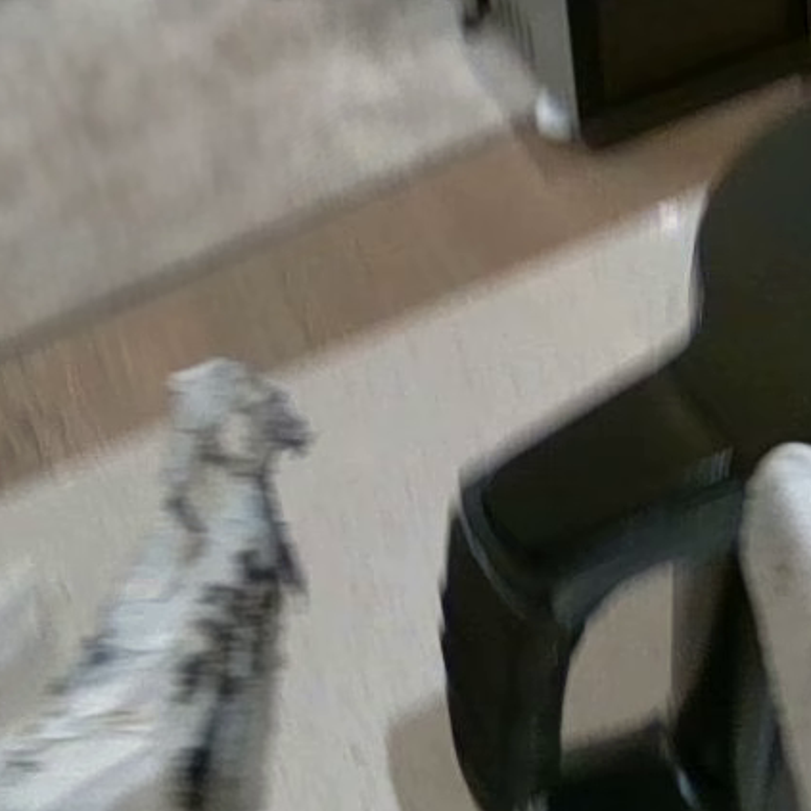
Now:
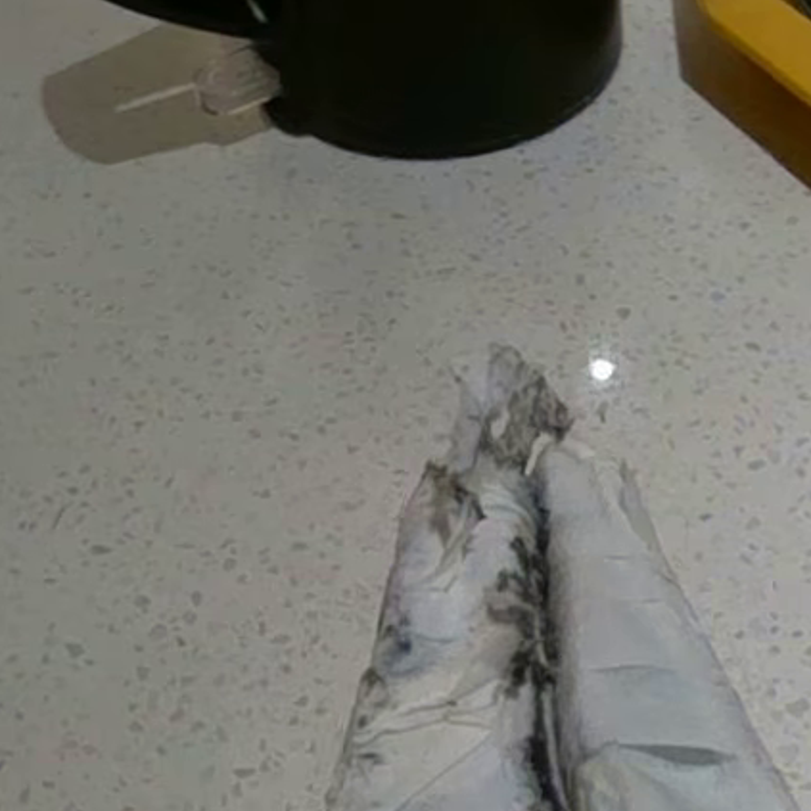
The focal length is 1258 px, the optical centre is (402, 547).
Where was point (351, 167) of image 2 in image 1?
out of view
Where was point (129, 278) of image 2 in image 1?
out of view
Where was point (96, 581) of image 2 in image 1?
out of view
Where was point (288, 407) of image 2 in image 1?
out of view
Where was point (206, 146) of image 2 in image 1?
out of view
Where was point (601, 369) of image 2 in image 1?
out of view
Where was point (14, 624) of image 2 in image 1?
out of view
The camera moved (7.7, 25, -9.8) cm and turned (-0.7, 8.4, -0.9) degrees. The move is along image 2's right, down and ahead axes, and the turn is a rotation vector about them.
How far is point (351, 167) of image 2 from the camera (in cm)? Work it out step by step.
In image 1: out of view, so can't triangulate
Estimated depth ~ 45.9 cm
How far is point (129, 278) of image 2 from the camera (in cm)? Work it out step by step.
In image 1: out of view, so can't triangulate
Estimated depth ~ 43.6 cm
